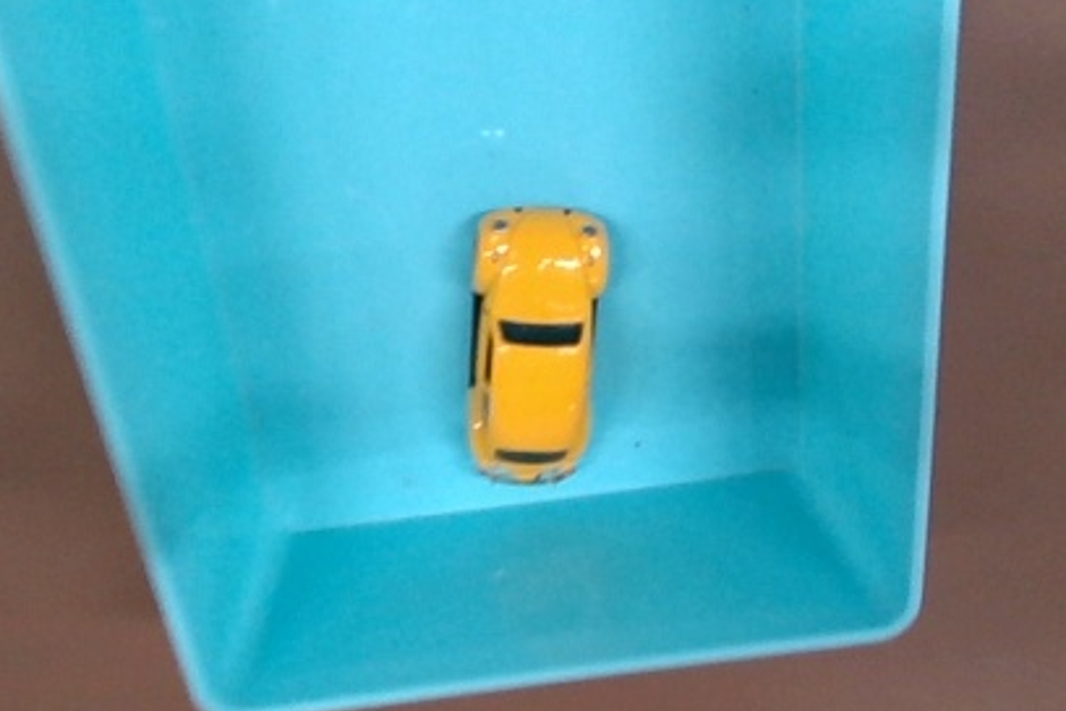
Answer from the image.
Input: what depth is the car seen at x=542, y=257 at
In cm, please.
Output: 35.1
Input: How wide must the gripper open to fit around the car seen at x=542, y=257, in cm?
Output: 4.5
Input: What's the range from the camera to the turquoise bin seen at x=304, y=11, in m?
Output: 0.336
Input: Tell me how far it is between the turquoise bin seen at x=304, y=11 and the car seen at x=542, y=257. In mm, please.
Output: 114
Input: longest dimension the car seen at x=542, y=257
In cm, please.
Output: 10.4
